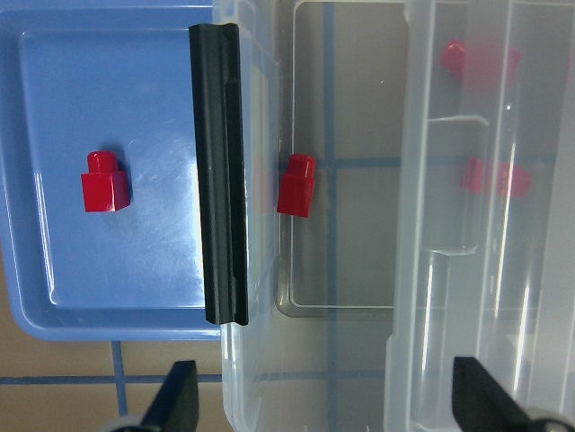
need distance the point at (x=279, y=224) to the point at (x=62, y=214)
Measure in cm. 22.5 cm.
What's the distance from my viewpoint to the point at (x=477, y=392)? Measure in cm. 12.4 cm.
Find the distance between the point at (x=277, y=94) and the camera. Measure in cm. 40.1 cm.
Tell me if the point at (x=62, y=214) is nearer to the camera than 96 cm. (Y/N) Y.
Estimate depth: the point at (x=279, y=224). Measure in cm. 42.4 cm.
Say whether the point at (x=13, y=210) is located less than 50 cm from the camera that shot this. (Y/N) Y.
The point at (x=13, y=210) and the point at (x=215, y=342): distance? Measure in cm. 24.2 cm.
